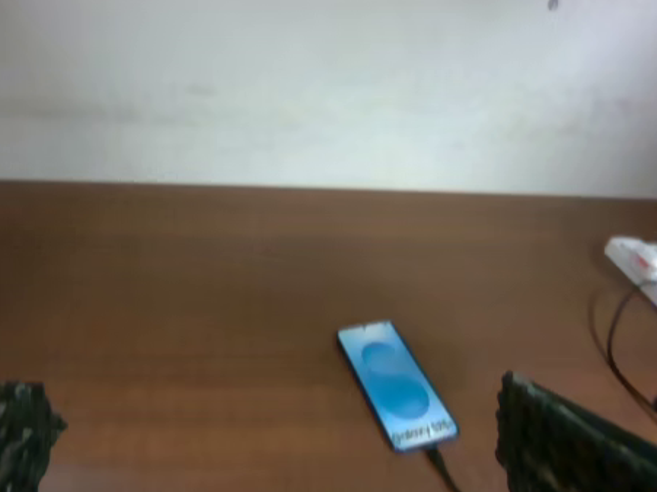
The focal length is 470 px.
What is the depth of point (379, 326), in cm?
58.3
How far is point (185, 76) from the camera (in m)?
0.728
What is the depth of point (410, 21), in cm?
70.4
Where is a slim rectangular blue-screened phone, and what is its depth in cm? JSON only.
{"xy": [418, 425], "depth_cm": 47.6}
